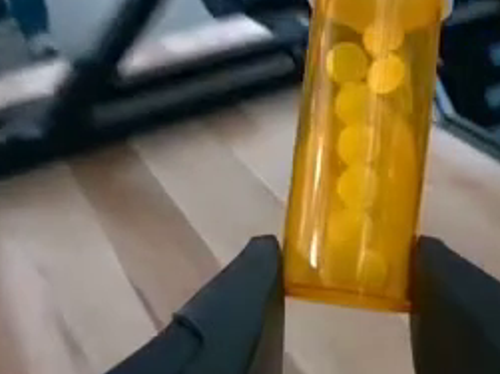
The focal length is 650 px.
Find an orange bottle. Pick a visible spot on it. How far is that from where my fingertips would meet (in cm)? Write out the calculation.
Where the fingertips would meet: at (357, 271), depth ≈ 11.0 cm
Orange bottle: at (355, 122), depth ≈ 10.1 cm
Ahead = object depth − fingertip depth = 10.1 − 11.0 = -0.9 cm
Right of the fingertips ≈ -0.1 cm
Down from the fingertips ≈ -2.5 cm
Distance = √(ahead² + right² + down²) = √((-0.9)² + (-0.1)² + (-2.5)²) = 2.7 cm
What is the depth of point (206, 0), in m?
2.398
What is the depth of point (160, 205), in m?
0.379
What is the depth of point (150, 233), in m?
0.356
